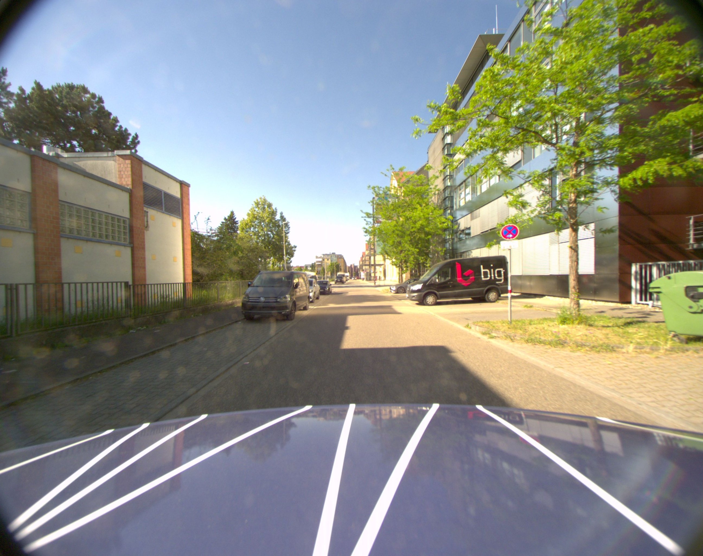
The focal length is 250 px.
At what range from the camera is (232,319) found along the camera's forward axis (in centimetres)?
1027

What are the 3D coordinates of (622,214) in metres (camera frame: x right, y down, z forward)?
(10.38, -2.54, 9.50)

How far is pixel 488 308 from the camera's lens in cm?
1168

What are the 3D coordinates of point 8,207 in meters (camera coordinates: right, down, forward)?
(-8.44, -1.81, 6.05)

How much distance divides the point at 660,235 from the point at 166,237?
20232 millimetres

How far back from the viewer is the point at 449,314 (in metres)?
10.6

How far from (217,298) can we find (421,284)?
10474 millimetres

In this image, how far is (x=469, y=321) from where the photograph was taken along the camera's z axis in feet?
29.7

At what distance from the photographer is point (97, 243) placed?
8054mm

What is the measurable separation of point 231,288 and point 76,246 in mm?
6694

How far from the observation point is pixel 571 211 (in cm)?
602

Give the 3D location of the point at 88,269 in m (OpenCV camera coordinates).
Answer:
(-8.28, -0.34, 7.72)

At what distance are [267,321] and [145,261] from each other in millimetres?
5359

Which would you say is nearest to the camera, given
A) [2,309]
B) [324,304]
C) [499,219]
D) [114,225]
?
[2,309]

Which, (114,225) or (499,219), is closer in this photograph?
(114,225)

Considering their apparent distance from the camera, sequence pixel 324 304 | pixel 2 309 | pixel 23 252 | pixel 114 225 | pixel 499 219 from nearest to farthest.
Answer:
pixel 2 309
pixel 23 252
pixel 114 225
pixel 324 304
pixel 499 219

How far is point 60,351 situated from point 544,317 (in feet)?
46.2

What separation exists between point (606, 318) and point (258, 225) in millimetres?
36596

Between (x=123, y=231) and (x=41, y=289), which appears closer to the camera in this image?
(x=41, y=289)

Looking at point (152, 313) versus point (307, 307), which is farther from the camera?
point (307, 307)

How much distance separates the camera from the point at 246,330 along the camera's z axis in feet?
27.1

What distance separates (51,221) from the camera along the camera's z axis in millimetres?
6706

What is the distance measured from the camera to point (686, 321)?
15.2 feet
